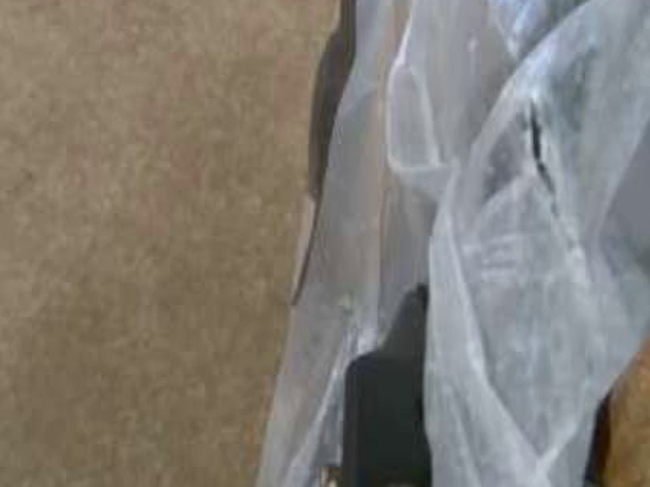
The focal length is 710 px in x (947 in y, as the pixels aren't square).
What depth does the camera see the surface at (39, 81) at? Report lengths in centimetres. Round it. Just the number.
53
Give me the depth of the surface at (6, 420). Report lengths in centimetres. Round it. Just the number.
40
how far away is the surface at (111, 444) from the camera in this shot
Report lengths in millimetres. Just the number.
400
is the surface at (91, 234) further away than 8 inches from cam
yes
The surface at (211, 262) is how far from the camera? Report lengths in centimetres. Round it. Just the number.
47
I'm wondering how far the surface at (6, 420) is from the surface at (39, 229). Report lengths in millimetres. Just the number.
103
